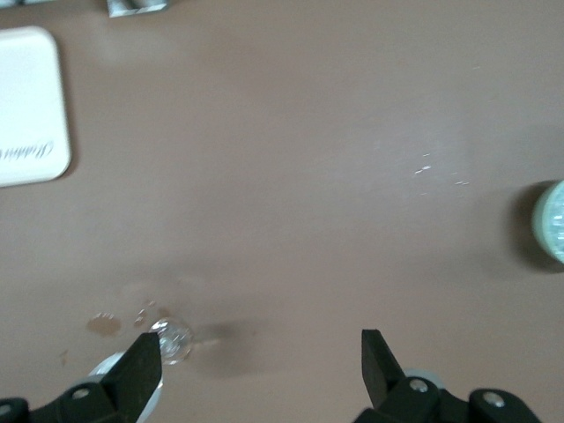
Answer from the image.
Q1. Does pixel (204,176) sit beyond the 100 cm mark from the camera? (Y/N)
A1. N

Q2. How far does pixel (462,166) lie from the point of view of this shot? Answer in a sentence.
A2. Pixel (462,166) sits 49.4 cm from the camera.

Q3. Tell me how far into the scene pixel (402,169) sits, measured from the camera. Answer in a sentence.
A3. The distance from the camera to pixel (402,169) is 49.6 cm.

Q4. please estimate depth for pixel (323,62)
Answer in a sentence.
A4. The range from the camera to pixel (323,62) is 49.6 cm.

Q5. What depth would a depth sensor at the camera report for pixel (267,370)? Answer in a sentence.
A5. The picture puts pixel (267,370) at a depth of 50.4 cm.

